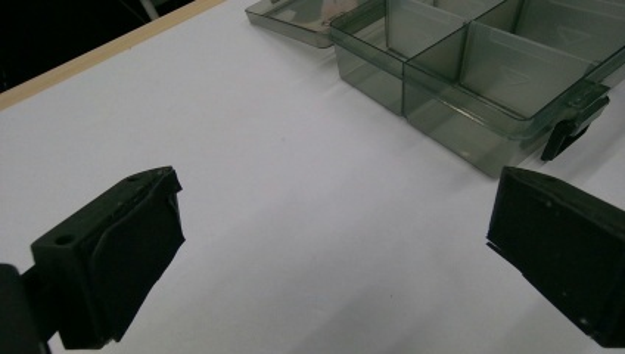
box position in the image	(472, 74)
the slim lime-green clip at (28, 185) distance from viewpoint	not in this picture
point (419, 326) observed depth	12.7 centimeters
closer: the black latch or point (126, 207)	point (126, 207)
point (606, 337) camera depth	6.2 centimeters
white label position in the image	not in the image
